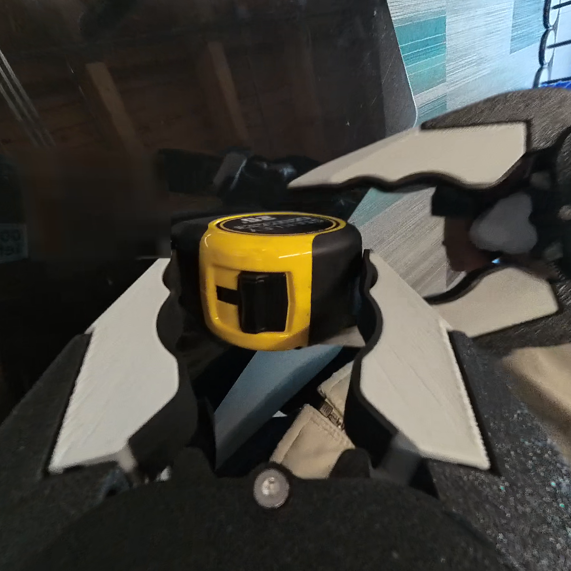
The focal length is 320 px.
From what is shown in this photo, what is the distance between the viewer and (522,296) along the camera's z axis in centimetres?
13.7

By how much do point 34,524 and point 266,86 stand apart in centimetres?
19.3

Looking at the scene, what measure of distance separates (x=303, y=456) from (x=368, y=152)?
17.8 cm

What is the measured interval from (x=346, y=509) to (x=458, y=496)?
21 millimetres

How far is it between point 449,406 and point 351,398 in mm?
21

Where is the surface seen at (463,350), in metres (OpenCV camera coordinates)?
(0.046, 0.017, 0.085)

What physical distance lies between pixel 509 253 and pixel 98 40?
20.4cm

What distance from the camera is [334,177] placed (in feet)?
0.485

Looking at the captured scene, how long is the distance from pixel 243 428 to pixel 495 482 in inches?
7.64

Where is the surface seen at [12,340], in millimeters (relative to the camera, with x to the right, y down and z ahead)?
(-110, 22, 125)

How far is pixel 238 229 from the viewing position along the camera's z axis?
131 mm

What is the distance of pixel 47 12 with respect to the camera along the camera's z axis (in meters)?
0.108

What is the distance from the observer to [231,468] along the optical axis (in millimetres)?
227

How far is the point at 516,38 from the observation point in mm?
2205

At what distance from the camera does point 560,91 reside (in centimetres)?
13.0

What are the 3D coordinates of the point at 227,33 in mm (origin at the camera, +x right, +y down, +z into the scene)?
(-28, -122, 151)

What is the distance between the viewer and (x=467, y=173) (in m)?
0.137

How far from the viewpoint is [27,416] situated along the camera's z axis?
65mm
